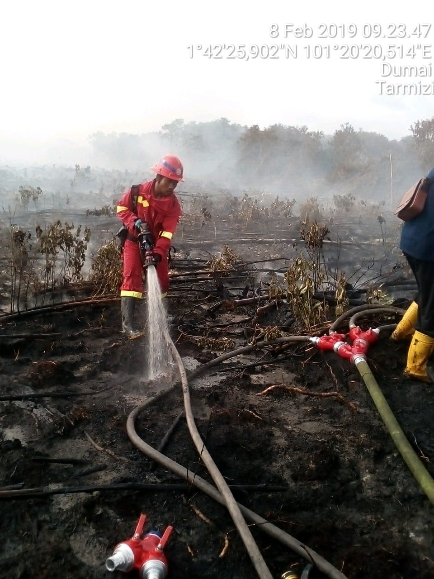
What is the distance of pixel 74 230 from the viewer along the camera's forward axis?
1080 centimetres

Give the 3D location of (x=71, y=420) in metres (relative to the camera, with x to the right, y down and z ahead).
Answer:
(-1.08, 0.97, 2.95)

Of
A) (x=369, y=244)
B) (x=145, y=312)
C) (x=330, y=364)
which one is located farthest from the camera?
(x=369, y=244)

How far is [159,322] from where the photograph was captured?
4254mm

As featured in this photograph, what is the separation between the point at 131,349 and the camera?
4.18m

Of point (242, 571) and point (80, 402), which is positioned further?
point (80, 402)

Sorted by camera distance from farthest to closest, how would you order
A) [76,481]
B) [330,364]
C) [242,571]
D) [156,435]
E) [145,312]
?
[145,312] → [330,364] → [156,435] → [76,481] → [242,571]

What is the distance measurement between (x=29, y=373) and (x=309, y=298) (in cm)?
295

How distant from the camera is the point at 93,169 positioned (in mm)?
34656

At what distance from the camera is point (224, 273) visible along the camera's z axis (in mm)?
6152

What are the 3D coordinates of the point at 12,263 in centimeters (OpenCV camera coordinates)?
(-279, -36, 538)

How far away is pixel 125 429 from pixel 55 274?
4.70 meters

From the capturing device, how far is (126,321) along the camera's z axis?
4.32 m

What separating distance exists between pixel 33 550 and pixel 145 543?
573 millimetres

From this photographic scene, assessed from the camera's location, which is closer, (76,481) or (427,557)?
(427,557)

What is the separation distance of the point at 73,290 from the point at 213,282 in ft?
6.97

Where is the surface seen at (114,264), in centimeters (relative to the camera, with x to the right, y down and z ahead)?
(-135, -32, 519)

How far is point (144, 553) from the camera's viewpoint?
182 cm

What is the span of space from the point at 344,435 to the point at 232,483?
3.15 ft

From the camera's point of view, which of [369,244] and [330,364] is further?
[369,244]

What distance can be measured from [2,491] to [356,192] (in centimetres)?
2423

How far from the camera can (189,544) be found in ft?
6.59

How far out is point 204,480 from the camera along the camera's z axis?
2.26 m
